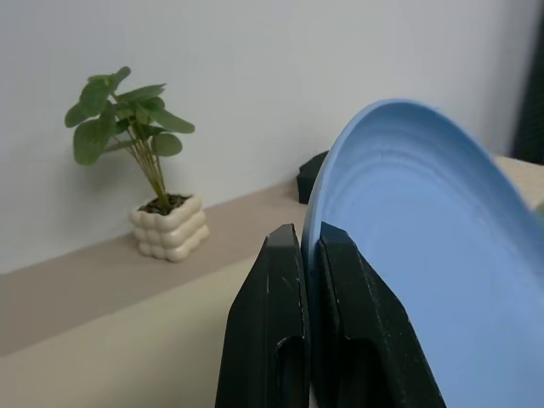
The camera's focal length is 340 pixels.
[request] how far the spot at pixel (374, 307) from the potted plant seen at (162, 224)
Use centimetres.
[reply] 46.5 cm or so.
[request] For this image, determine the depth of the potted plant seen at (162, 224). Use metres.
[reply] 0.493 m or so.
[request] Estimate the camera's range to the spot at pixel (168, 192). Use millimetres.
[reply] Roughly 611 mm.
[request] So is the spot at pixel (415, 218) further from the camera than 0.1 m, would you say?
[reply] Yes
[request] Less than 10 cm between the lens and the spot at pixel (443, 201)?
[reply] No
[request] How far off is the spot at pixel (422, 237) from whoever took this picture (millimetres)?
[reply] 164 mm.
